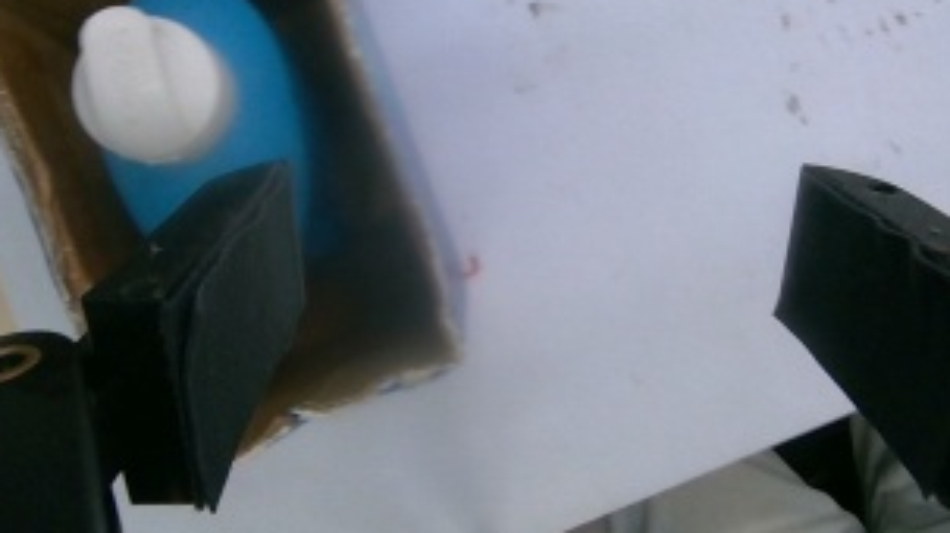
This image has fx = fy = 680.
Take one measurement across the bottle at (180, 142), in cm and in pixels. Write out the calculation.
Real size ≈ 5.2 cm
Opposite edges: (108, 171), (298, 97)
Size in pixels = √((298 − 108)² + (171 − 97)²) = 204 px
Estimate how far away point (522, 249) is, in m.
0.349
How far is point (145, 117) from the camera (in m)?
0.147
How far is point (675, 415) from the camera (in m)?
0.352
